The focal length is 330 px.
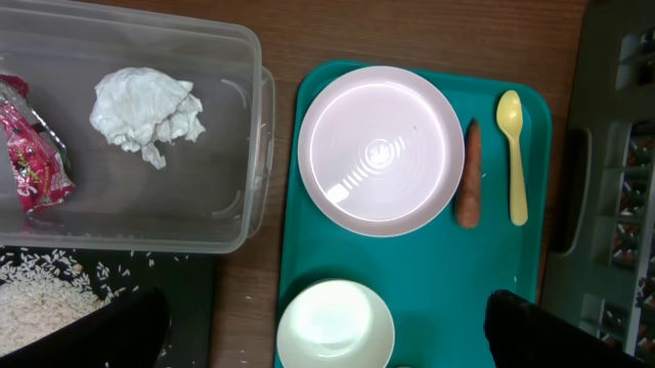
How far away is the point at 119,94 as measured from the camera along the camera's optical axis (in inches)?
12.04

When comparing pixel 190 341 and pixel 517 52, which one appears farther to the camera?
pixel 517 52

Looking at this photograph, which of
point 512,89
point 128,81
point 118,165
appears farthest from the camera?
point 512,89

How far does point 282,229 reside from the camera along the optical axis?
14.73 inches

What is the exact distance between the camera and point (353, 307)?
37.6cm

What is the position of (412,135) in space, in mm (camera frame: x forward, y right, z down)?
(385, 98, -57)

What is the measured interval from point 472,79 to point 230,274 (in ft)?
1.157

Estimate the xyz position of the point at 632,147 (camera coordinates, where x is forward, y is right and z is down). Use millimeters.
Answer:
(341, 316, -38)

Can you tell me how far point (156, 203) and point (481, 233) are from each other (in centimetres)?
37.4

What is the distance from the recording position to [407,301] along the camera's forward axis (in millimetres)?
390

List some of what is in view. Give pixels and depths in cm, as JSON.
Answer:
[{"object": "teal tray", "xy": [449, 286], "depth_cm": 39.5}, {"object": "carrot", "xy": [470, 175], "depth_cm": 37.7}, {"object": "plate", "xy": [381, 150], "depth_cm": 38.1}, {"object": "spoon", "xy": [516, 153], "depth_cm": 39.1}, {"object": "wrapper", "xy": [37, 158], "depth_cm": 30.2}, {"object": "napkin", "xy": [145, 110], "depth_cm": 31.1}]

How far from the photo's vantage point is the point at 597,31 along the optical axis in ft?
1.298

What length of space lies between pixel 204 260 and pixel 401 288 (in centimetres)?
22.6

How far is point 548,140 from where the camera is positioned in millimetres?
392

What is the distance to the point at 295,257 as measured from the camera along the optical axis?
0.373 m

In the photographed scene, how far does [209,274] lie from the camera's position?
360mm

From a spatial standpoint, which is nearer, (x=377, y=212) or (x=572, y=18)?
(x=377, y=212)

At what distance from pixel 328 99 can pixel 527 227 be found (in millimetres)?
285
